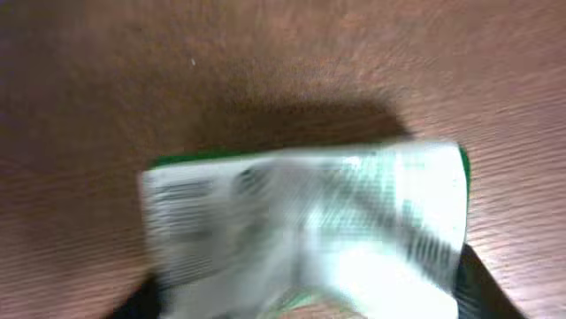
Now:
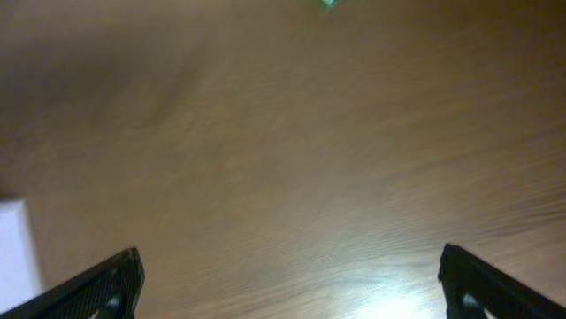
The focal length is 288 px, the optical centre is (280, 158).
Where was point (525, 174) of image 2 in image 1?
out of view
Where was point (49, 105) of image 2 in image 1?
out of view
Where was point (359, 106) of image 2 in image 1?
out of view
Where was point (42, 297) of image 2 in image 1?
on the gripper
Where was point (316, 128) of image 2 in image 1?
out of view
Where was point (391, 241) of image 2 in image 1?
out of view
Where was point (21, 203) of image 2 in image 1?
out of view
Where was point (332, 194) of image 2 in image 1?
out of view
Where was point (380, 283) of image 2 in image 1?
out of view
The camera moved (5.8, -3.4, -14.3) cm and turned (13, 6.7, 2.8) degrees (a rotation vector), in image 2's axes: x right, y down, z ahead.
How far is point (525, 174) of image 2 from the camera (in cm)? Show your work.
In image 1: out of view, so can't triangulate
Depth by eye ~ 29.5 cm
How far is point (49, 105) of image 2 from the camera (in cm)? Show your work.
In image 1: out of view, so can't triangulate
Depth by eye ~ 23.0 cm
